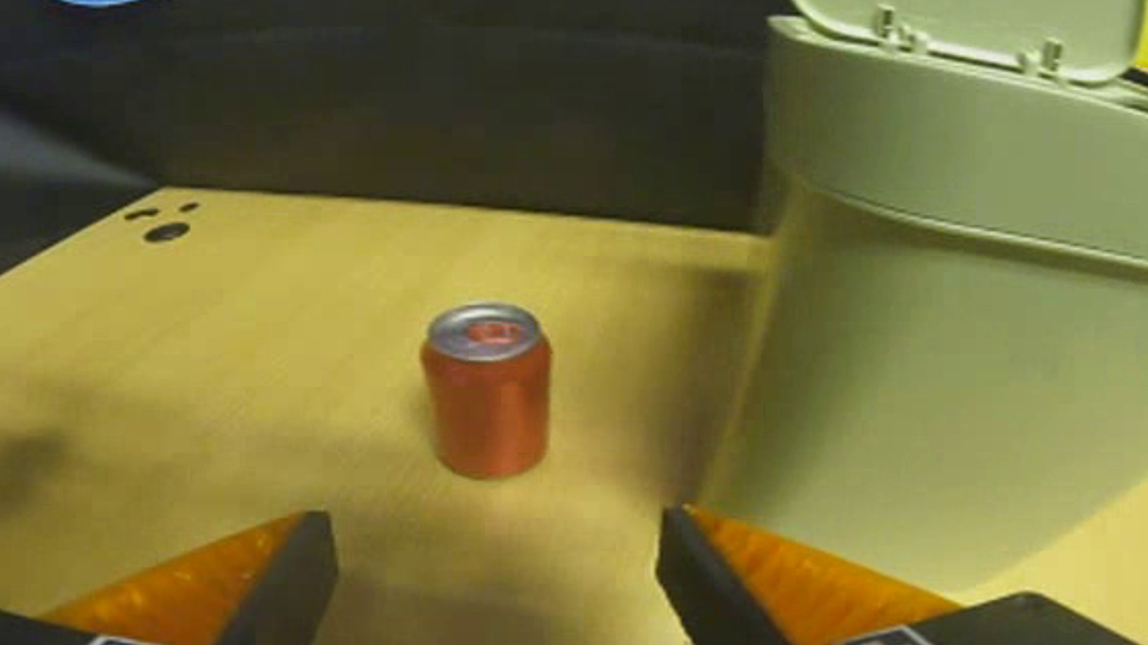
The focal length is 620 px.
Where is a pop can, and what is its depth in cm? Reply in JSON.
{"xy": [486, 392], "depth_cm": 28.8}
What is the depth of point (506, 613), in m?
0.264
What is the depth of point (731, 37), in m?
0.406
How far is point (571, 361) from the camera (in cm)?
43.8
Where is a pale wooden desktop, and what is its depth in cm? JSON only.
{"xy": [158, 357], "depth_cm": 44.5}
